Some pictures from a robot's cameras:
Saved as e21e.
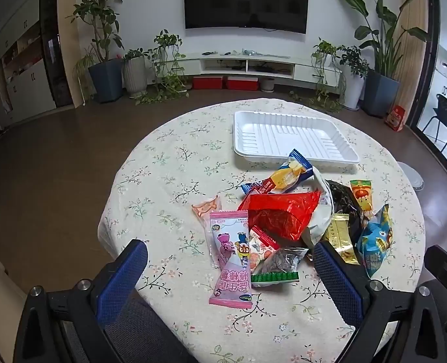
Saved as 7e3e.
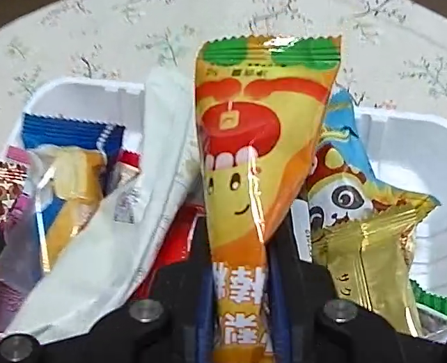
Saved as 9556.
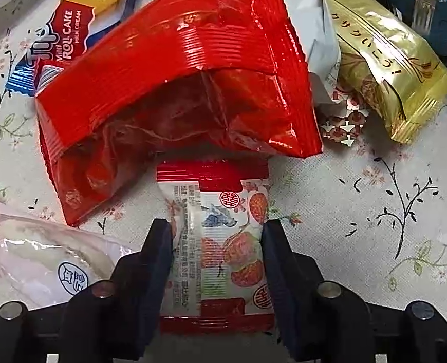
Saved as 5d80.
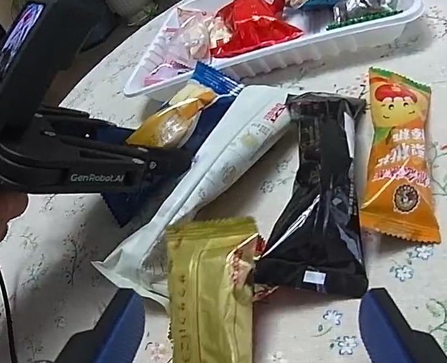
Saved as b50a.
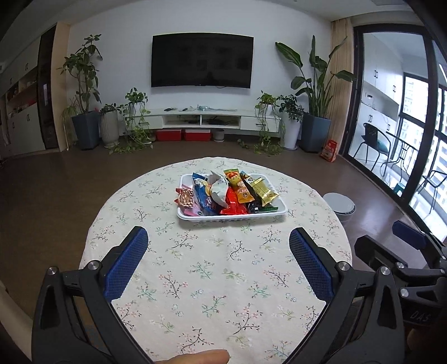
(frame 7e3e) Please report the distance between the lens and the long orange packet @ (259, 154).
0.104 m

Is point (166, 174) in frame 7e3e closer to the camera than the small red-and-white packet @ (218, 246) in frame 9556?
No

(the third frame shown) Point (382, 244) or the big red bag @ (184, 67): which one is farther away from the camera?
Point (382, 244)

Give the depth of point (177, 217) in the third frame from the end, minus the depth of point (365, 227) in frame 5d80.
-0.047 m

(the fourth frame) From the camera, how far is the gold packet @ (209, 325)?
0.153 m

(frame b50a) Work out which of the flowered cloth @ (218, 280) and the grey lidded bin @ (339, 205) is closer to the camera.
The flowered cloth

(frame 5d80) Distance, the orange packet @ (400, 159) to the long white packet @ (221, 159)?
0.095 m

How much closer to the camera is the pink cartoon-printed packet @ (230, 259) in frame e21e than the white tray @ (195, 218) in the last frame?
0.131 m

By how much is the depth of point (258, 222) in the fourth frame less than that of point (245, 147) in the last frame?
1.900 m

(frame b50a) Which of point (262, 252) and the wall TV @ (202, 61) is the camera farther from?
The wall TV @ (202, 61)

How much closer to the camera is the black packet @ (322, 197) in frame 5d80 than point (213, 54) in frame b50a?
1.609 m

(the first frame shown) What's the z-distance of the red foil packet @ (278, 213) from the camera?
0.240 m

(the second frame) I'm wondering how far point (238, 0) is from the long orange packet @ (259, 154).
0.257 m

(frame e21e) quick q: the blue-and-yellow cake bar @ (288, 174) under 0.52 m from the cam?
Yes

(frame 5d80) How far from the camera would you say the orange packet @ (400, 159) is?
0.167 m

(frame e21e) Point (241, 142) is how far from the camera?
0.421 m

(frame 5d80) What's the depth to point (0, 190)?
0.194 m

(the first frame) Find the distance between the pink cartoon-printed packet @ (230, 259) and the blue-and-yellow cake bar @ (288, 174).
0.172 m

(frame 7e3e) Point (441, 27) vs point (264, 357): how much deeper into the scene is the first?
0.193 m

